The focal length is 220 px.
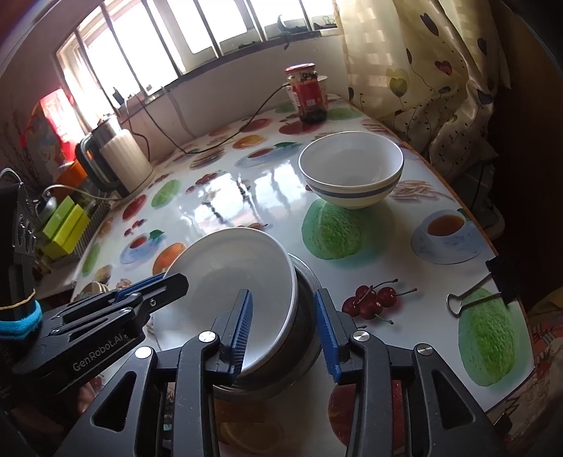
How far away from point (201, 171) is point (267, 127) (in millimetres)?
197

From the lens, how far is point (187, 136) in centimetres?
62.5

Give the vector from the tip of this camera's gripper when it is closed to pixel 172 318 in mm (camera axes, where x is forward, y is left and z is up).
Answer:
(14, 85, -25)

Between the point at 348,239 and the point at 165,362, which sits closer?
the point at 165,362

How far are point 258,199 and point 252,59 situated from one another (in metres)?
0.498

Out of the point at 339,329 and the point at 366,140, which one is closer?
the point at 339,329

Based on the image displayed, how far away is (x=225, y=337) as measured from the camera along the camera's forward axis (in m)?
0.076

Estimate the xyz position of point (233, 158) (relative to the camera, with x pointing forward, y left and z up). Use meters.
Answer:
(0.417, 0.099, 0.166)

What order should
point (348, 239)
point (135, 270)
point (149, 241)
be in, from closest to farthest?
point (348, 239)
point (135, 270)
point (149, 241)

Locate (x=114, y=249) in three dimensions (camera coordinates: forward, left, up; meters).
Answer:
(0.360, 0.354, -0.022)

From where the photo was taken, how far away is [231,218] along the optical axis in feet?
0.956

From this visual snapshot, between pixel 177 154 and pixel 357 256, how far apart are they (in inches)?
24.71

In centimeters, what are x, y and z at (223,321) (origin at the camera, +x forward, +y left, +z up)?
(8.5, 2.4, -3.5)

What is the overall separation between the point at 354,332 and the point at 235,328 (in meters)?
0.047

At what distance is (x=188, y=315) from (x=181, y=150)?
2.037ft

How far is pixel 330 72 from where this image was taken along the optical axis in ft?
1.645

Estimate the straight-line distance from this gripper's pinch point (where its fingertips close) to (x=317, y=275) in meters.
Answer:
0.078

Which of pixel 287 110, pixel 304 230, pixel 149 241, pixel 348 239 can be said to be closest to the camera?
pixel 348 239

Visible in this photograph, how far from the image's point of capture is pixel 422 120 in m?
0.382

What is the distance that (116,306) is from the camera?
95 mm

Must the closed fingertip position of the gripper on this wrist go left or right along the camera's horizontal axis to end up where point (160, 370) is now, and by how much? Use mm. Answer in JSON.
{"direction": "left", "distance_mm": 44}

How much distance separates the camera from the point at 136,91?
475 mm

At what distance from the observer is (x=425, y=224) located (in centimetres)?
19.2

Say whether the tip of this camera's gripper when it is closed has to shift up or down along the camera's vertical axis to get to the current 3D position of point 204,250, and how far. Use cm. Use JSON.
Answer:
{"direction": "up", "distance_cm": 2.7}

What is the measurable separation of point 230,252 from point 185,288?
4.5 centimetres

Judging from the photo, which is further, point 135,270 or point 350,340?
point 135,270

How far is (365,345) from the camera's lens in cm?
6.8
